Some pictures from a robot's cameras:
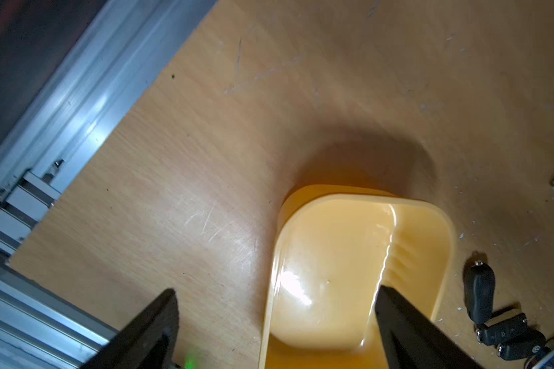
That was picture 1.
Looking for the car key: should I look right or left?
right
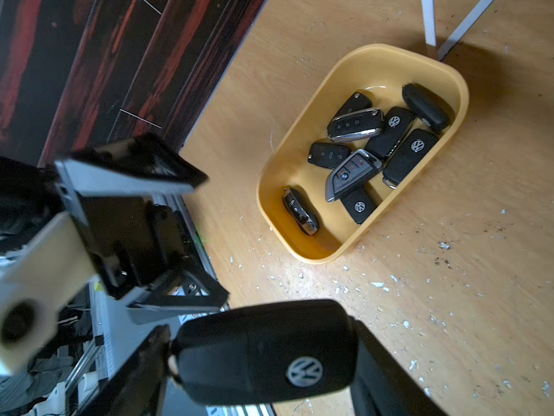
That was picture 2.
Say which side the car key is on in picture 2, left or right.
right
